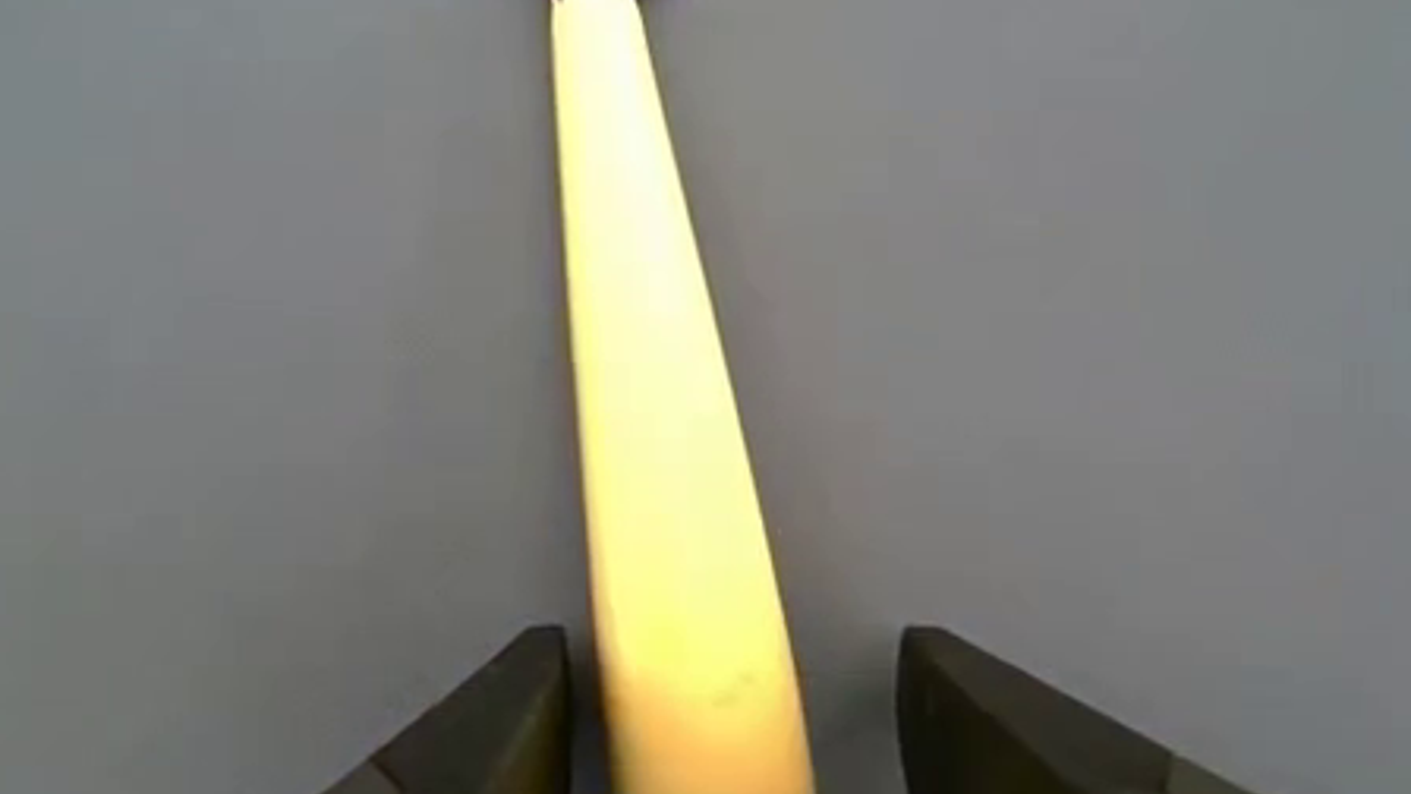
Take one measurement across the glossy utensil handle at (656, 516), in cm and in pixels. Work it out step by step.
True span ≈ 1.7 cm
Opposite edges: (586, 525), (758, 505)
Apparent span = sqrt((758 - 586)^2 + (525 - 505)^2) = 173 px
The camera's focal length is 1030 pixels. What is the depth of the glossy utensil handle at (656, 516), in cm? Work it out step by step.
Distance = focal length * true span / apparent span = 1030 * 1.7 / 173 = 10.1 cm
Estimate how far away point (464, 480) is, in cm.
11.5
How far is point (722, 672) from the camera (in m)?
0.099
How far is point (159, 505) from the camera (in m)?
0.114
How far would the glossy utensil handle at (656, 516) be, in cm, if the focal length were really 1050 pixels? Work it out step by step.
Distance = focal length * true span / apparent span = 1050 * 1.7 / 173 = 10.3 cm
